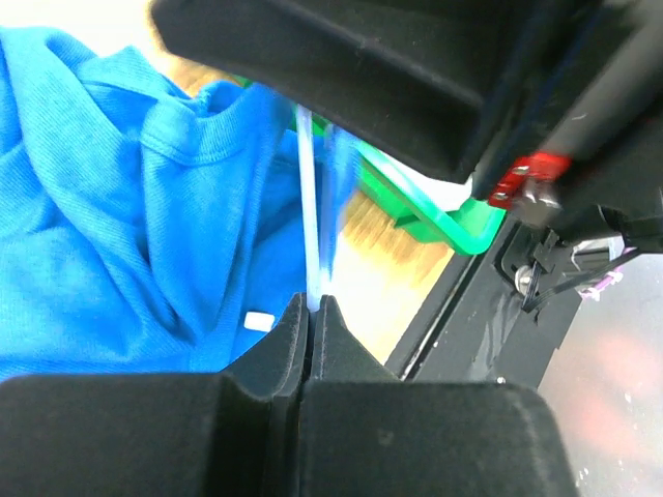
Prompt: Q: distance between point (283, 473) and point (155, 338), in cm?
Response: approx 15.2 centimeters

Prompt: Which is nearer to the camera, would you say: point (283, 473) or point (482, 193)?
Response: That would be point (283, 473).

Prompt: What's the range from the camera to point (155, 338), in cm?
Response: Estimated at 19.4 centimeters.

Prompt: From where the camera stands, is point (194, 220) or point (310, 367) closer?
Response: It looks like point (310, 367) is nearer.

